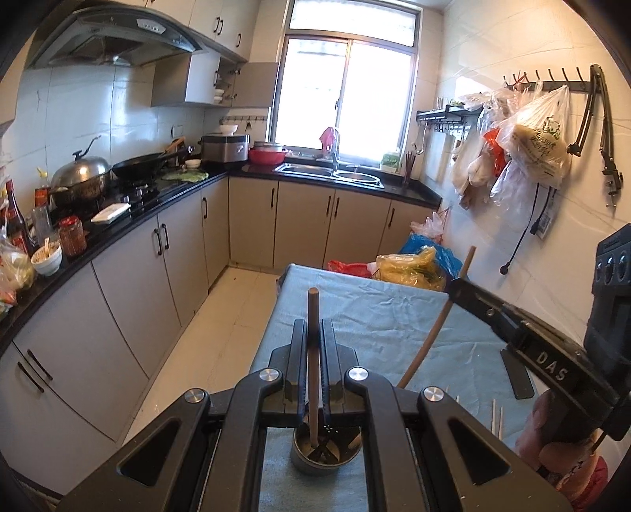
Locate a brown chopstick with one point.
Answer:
(314, 354)

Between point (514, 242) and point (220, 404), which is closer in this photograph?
point (220, 404)

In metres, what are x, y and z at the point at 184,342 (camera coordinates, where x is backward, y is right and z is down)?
(-1.181, -0.730, 0.444)

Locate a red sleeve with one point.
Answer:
(595, 479)

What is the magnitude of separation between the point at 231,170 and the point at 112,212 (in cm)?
94.7

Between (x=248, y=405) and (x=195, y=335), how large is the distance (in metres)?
1.404

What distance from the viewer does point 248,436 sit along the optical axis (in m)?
0.052

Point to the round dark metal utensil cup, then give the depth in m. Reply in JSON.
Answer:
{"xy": [326, 453], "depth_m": 0.247}

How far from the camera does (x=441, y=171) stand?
1375 millimetres

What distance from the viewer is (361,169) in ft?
5.997

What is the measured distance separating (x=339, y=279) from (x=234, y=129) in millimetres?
1310

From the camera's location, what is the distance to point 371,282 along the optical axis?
0.680 metres

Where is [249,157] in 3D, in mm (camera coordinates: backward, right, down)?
(-1664, -481, -805)

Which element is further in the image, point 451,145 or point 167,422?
point 451,145

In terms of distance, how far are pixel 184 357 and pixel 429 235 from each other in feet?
5.008

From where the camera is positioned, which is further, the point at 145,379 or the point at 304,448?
the point at 145,379

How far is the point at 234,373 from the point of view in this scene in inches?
42.71

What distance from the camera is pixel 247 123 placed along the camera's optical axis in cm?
175.4

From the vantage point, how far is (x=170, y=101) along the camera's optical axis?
1039 millimetres

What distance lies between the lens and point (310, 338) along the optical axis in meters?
0.110
